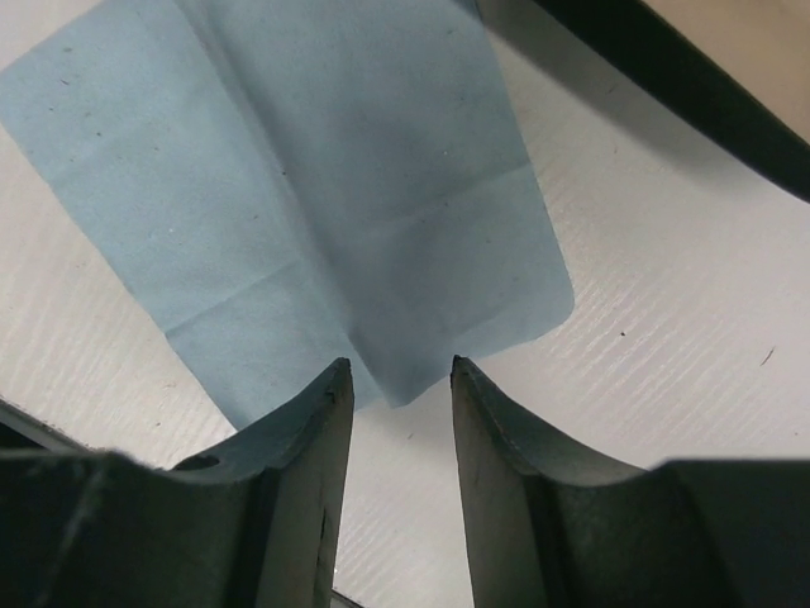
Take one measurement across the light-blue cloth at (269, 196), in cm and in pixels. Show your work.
True span ≈ 12.8 cm
Endpoints: (103, 252), (513, 116)
Apparent span = sqrt((513 - 103)^2 + (252 - 116)^2) = 432 px
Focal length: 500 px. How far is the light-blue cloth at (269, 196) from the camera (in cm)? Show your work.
Distance = focal length * true span / apparent span = 500 * 12.8 / 432 = 14.8 cm
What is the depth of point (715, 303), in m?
0.16
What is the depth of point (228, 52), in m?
0.13
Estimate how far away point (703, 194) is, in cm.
14.7
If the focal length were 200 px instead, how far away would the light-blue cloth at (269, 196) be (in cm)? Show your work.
Distance = focal length * true span / apparent span = 200 * 12.8 / 432 = 5.9 cm
